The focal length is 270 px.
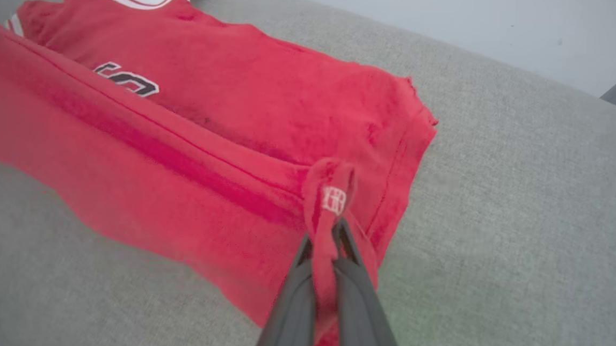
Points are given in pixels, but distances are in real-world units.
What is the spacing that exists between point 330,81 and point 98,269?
0.685 feet

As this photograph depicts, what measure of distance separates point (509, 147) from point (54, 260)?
34.9 cm

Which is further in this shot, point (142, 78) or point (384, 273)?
point (142, 78)

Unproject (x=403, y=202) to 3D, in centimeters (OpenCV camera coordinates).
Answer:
(6.4, 2.0, 17.5)

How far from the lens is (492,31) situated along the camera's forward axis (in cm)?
35.3

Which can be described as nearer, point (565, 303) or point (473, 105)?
point (565, 303)

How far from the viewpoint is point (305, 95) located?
0.667 ft

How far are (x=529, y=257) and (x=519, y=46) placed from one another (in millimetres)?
334

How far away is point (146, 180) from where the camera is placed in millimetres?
174

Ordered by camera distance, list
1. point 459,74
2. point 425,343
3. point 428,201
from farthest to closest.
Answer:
point 459,74 → point 428,201 → point 425,343

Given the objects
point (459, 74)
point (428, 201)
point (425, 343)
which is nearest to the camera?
point (425, 343)

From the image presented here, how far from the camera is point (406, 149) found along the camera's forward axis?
0.18 m

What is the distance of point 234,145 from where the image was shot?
0.549 ft

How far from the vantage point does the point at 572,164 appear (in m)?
0.20

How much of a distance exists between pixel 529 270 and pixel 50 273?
0.32 m

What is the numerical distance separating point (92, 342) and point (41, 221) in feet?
0.32

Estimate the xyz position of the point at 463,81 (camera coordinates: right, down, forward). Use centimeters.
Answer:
(14.5, -8.5, 23.8)

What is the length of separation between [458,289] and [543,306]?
0.06 metres

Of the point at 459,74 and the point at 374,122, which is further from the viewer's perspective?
the point at 459,74

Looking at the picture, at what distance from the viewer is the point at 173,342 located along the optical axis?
158mm

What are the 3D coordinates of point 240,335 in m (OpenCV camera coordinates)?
(-0.040, 0.097, 0.157)

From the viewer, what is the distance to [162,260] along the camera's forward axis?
0.17 meters

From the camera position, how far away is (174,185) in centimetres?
17.1
